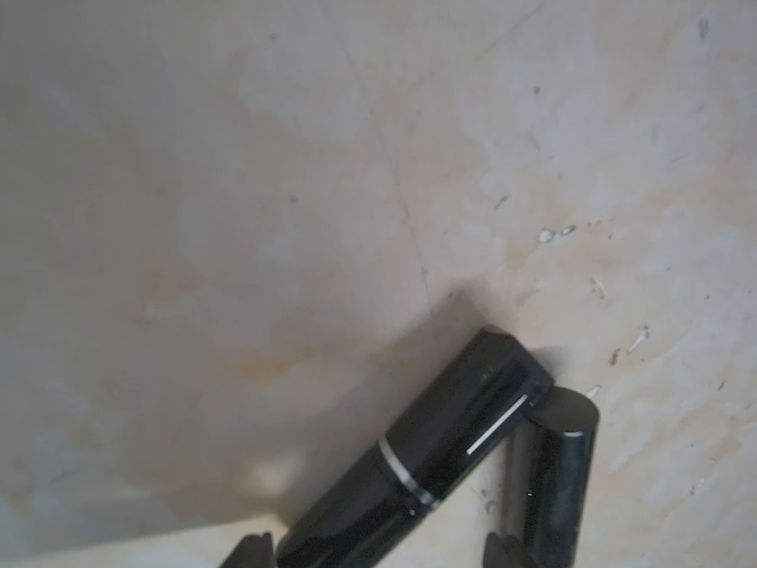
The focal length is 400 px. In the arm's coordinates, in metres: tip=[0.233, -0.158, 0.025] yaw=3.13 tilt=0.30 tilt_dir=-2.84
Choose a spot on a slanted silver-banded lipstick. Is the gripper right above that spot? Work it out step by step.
Slanted silver-banded lipstick: at (420, 466)
Where the gripper would land: (367, 546)
Error right in the image ≈ 0.013 m
Error up in the image ≈ 0.019 m
Image right, in the arm's axes = (cos(yaw), sin(yaw)) = (cos(3.13), sin(3.13)) = (-1.000, 0.012)
Image up, in the arm's axes = (-sin(yaw), cos(yaw)) = (-0.012, -1.000)
Move = error right × image right + error up × image up = 0.013 × (-1.000, 0.012) + 0.019 × (-0.012, -1.000) = (-0.013, -0.019) m
Target = tip + move = (0.233, -0.158) + (-0.013, -0.019) = (0.220, -0.177) m
Length of the move = √((-0.013)² + (-0.019)²) = 0.023 m
Lined up (within 0.02 m)? 0.023 ≥ 0.02, so no
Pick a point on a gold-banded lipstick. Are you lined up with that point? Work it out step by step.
Gold-banded lipstick: at (553, 484)
Where the gripper would land: (367, 546)
Error right in the image ≈ 0.050 m
Error up in the image ≈ 0.006 m
Image right, in the arm's axes = (cos(yaw), sin(yaw)) = (cos(3.13), sin(3.13)) = (-1.000, 0.012)
Image up, in the arm's axes = (-sin(yaw), cos(yaw)) = (-0.012, -1.000)
Move = error right × image right + error up × image up = 0.050 × (-1.000, 0.012) + 0.006 × (-0.012, -1.000) = (-0.050, -0.005) m
Target = tip + move = (0.233, -0.158) + (-0.050, -0.005) = (0.183, -0.163) m
Length of the move = √((-0.050)² + (-0.005)²) = 0.050 m
Lined up (within 0.02 m)? 0.050 ≥ 0.02, so no
